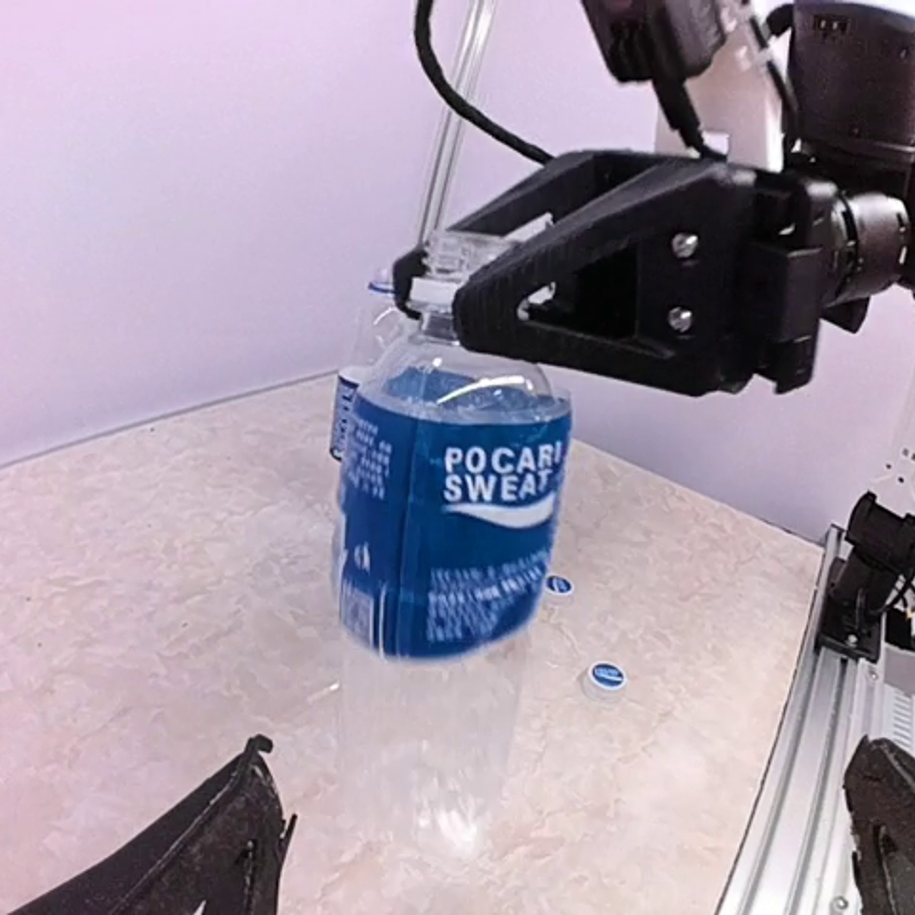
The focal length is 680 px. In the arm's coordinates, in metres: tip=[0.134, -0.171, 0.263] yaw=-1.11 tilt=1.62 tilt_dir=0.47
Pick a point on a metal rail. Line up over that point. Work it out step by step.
Metal rail: at (811, 763)
Spot straight below the gripper: below the picture
Gap right in the picture ≈ 0.264 m
Gap up in the picture ≈ 0.258 m
Picture right, in the arm's axes = (cos(yaw), sin(yaw)) = (cos(-1.11), sin(-1.11)) = (0.445, -0.896)
Picture up, in the arm's axes = (-sin(yaw), cos(yaw)) = (0.896, 0.445)
Move = gap right × picture right + gap up × picture up = 0.264 × (0.445, -0.896) + 0.258 × (0.896, 0.445) = (0.349, -0.122) m
New position = tip + move = (0.134, -0.171) + (0.349, -0.122) = (0.483, -0.293) m
Distance to move = √(0.349² + (-0.122)²) = 0.370 m
Lined up before the move (within 0.02 m)? 0.370 ≥ 0.02, so no
